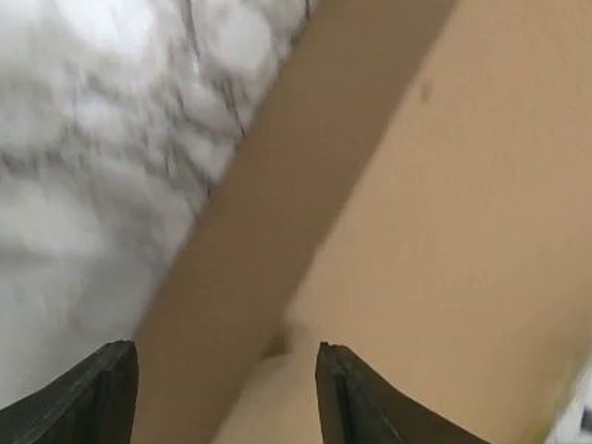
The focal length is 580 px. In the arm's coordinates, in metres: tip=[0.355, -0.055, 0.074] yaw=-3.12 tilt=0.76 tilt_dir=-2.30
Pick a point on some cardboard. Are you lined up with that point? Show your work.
Cardboard: at (479, 72)
Going straight down, the gripper lands at: (136, 288)
Error right in the image ≈ 0.078 m
Error up in the image ≈ 0.070 m
Image right, in the arm's axes = (cos(yaw), sin(yaw)) = (cos(-3.12), sin(-3.12)) = (-1.000, -0.022)
Image up, in the arm's axes = (-sin(yaw), cos(yaw)) = (0.022, -1.000)
Move = error right × image right + error up × image up = 0.078 × (-1.000, -0.022) + 0.070 × (0.022, -1.000) = (-0.076, -0.072) m
New position = tip + move = (0.355, -0.055) + (-0.076, -0.072) = (0.279, -0.127) m
Distance to move = √((-0.076)² + (-0.072)²) = 0.105 m
Lined up (within 0.02 m)? 0.105 ≥ 0.02, so no
